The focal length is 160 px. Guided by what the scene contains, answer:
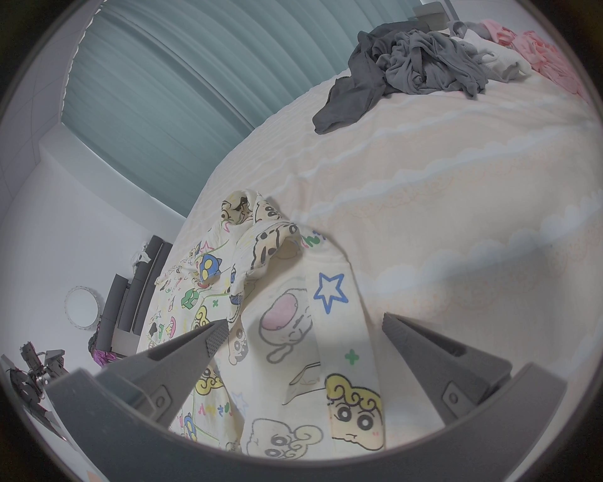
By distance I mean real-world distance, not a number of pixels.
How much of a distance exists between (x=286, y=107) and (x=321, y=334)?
1.04 meters

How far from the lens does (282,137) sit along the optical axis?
1.307 feet

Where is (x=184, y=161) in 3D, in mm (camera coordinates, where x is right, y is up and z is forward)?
(-1214, 829, 1355)

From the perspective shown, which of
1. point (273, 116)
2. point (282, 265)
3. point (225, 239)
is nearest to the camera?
point (282, 265)

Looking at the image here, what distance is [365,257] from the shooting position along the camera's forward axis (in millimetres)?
101

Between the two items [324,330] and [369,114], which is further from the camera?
[369,114]

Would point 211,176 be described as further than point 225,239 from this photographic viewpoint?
Yes

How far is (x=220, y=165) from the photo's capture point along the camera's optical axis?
3.320 ft

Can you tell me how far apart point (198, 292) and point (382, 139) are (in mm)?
323

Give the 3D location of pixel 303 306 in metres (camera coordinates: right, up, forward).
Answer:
(0.001, -0.045, 0.107)

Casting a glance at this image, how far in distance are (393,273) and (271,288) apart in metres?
0.09

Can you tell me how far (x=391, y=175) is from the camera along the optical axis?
0.401ft

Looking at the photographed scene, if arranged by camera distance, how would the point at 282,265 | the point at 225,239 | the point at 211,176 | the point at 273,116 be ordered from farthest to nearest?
the point at 211,176 → the point at 273,116 → the point at 225,239 → the point at 282,265

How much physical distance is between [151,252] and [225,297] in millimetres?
2234

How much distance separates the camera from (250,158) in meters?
0.49

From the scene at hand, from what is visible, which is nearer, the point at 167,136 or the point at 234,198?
the point at 234,198

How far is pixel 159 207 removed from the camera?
1680mm

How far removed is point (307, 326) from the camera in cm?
9.8

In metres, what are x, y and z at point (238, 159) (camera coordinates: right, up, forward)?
(-0.279, 0.363, 0.648)

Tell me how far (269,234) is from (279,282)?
0.122ft

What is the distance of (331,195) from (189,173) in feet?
6.42

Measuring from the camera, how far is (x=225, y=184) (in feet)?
1.67

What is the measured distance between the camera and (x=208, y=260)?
20.3cm
